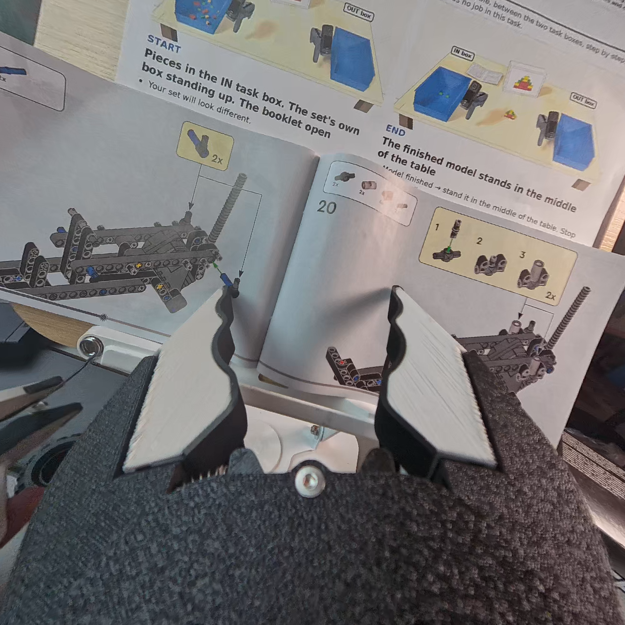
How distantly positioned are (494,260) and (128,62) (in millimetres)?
224

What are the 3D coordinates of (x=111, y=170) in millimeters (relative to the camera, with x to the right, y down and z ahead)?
(-108, -76, 140)

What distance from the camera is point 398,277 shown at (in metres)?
0.148

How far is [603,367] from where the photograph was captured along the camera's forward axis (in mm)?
2352

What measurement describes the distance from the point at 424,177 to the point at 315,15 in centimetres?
10.2

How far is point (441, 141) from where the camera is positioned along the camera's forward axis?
0.473ft

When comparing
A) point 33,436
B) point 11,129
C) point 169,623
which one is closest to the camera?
point 169,623

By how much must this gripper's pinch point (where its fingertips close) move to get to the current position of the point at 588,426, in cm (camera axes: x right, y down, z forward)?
(169.8, 71.4, 146.1)

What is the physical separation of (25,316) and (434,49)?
0.891 ft

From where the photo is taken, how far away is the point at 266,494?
0.163ft

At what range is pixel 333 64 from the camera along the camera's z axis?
14.0cm

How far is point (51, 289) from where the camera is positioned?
0.145 meters

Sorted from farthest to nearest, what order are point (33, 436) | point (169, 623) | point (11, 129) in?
point (33, 436), point (11, 129), point (169, 623)

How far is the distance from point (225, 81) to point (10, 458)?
24.7 cm

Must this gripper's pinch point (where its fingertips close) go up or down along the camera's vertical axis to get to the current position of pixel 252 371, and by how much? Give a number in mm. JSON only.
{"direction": "down", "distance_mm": 48}

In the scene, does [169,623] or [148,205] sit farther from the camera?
[148,205]

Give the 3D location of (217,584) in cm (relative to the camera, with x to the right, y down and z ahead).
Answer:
(-1.4, 4.1, 4.0)

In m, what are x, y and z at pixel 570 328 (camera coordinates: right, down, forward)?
(0.149, 0.009, 0.152)

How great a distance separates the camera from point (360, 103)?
0.142 m

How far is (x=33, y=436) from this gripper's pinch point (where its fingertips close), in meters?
0.193

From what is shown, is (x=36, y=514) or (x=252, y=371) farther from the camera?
(x=252, y=371)

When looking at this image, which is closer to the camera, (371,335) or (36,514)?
(36,514)

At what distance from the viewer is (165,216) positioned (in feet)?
0.468

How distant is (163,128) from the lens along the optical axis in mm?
139

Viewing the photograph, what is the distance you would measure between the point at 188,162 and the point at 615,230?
0.243 metres

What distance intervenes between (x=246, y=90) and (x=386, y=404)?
168 millimetres

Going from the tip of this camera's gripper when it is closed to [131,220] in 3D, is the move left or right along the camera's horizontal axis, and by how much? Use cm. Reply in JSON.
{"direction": "left", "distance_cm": 9.8}
